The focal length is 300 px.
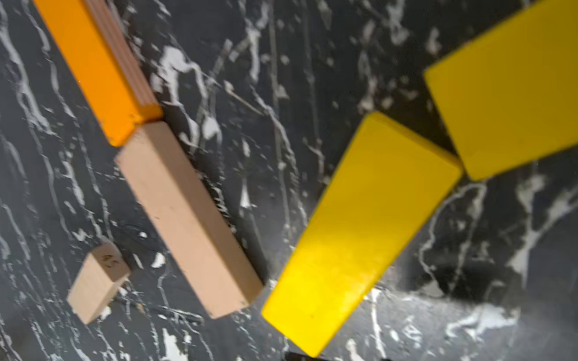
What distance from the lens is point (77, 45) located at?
0.434 feet

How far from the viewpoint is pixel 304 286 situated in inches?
4.26

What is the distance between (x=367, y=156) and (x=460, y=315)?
6.7 cm

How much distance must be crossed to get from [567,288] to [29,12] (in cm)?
26.7

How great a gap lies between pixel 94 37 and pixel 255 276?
0.396 feet

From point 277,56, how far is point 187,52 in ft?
0.14

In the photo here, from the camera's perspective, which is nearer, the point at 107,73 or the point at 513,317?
the point at 513,317

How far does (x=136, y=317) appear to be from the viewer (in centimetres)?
20.8

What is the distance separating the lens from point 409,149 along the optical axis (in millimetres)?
82

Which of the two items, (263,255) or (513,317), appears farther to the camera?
(263,255)

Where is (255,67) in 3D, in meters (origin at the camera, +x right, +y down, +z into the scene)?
(-0.013, -0.039, 0.114)

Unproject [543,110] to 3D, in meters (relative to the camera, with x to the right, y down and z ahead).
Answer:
(0.056, -0.014, 0.069)

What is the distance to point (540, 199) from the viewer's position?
0.09 m

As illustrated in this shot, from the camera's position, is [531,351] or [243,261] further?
[243,261]

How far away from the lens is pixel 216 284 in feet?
0.45

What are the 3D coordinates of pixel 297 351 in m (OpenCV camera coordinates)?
(0.004, 0.082, 0.145)

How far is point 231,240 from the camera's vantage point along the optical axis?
0.456ft

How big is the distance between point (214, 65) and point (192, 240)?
0.235 feet

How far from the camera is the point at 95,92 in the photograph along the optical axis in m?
0.14

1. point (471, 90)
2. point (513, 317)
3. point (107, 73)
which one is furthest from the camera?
point (107, 73)

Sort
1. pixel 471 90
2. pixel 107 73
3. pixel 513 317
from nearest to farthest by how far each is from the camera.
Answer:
pixel 471 90
pixel 513 317
pixel 107 73

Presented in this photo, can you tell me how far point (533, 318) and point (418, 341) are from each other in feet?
0.13

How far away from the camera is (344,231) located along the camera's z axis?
3.79 inches
